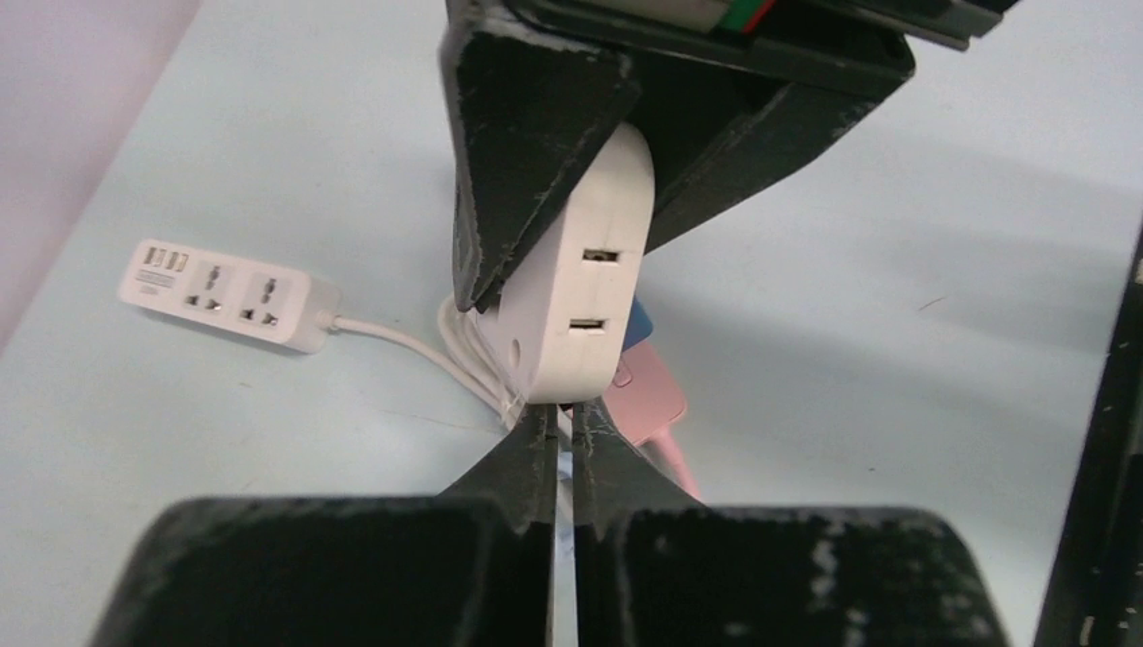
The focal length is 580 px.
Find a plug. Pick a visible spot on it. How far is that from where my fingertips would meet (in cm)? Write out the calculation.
Where the fingertips would meet: at (569, 398), depth ≈ 14.9 cm
Plug: at (240, 295), depth ≈ 38.2 cm
Forward = object depth − fingertip depth = 38.2 − 14.9 = 23.3 cm
Right of the fingertips ≈ -22.1 cm
Down from the fingertips ≈ -3.8 cm
Distance = √(forward² + right² + down²) = √(23.3² + (-22.1)² + (-3.8)²) = 32.3 cm
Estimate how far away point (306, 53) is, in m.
0.47
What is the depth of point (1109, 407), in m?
0.28
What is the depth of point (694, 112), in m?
0.09
